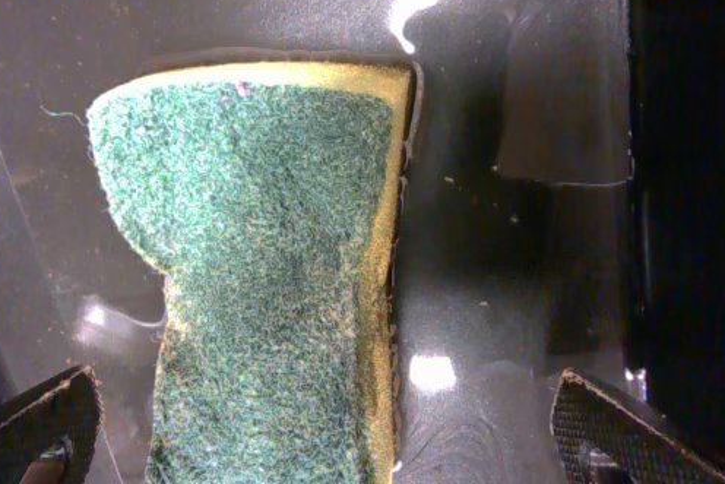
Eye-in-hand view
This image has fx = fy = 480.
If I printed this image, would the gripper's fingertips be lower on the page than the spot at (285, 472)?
no
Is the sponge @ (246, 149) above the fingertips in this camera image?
yes
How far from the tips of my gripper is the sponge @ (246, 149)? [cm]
5.0 centimeters
